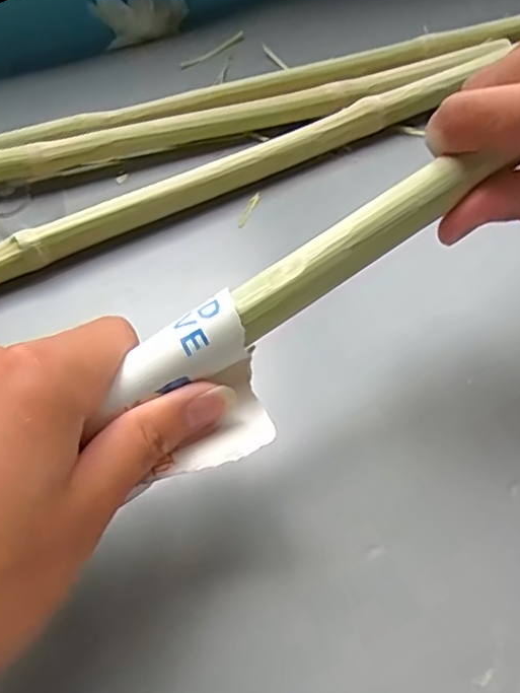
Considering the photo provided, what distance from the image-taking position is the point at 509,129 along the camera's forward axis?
19.1 centimetres

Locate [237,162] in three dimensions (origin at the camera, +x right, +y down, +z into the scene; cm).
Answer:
(-1.3, -10.8, 34.9)

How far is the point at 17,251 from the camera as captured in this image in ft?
1.039

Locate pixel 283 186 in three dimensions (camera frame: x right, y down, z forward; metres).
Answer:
(0.014, -0.097, 0.360)

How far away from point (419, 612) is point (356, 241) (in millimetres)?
138

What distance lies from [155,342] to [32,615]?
0.086m

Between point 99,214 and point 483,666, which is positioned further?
point 99,214

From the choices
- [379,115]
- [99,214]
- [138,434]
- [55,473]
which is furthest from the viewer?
[379,115]

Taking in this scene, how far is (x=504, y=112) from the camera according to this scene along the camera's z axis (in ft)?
0.618

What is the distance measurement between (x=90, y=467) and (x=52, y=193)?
254mm

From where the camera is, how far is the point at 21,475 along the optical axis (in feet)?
0.494

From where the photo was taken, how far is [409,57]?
0.401 meters

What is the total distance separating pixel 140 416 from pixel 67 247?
0.174m

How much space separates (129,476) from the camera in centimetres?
17.9

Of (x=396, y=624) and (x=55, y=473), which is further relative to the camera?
(x=396, y=624)

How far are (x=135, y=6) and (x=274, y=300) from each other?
35.8 cm

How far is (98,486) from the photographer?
0.558ft

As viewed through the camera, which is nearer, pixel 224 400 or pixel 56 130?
pixel 224 400

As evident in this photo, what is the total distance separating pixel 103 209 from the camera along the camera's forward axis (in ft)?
1.084

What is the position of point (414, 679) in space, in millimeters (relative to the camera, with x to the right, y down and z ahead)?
(54, 117, 204)

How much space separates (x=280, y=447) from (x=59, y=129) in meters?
0.250

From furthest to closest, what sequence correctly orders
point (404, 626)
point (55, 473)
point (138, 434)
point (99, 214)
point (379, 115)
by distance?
point (379, 115) → point (99, 214) → point (404, 626) → point (138, 434) → point (55, 473)

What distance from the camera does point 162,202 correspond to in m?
0.342
